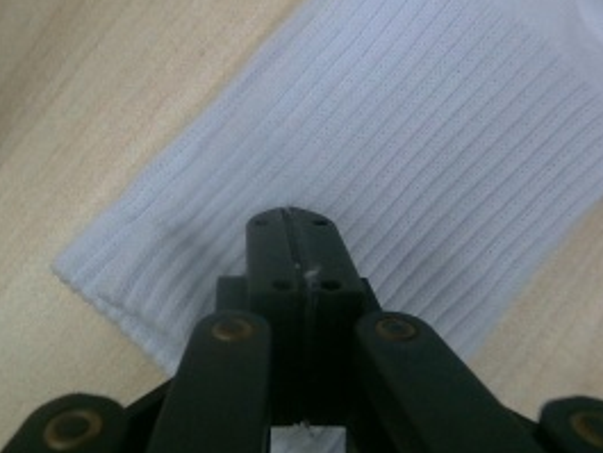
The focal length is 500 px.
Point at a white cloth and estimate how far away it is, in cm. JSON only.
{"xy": [481, 76], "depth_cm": 10.5}
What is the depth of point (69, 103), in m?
0.115
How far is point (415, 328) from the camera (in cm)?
6.2
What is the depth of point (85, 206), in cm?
11.5
